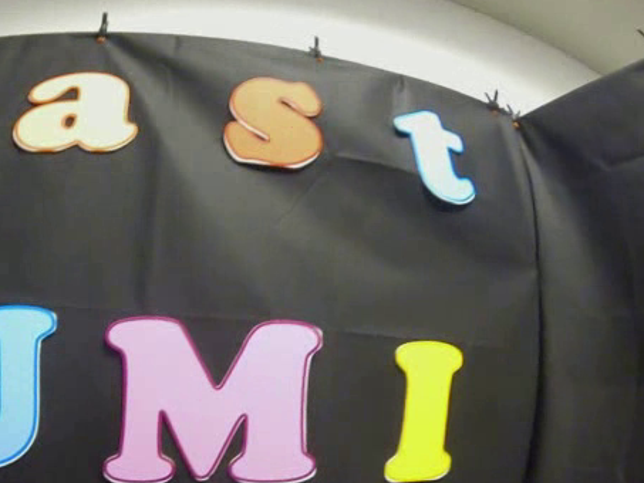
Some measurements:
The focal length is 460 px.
Find the real distance, not the image one, between pixel x=23, y=185 and pixel x=103, y=104. Answer in m.
It comes to 0.242 m.
What depth does the camera see pixel x=103, y=104 at? Answer in m.
Around 0.782 m.
Work out which of pixel x=462, y=110 and pixel x=90, y=259 is closer to the camera.
Pixel x=90, y=259 is nearer the lens.
How long would a straight line from pixel x=81, y=378 to pixel x=462, y=110 be? Answer in m.
About 1.114 m.
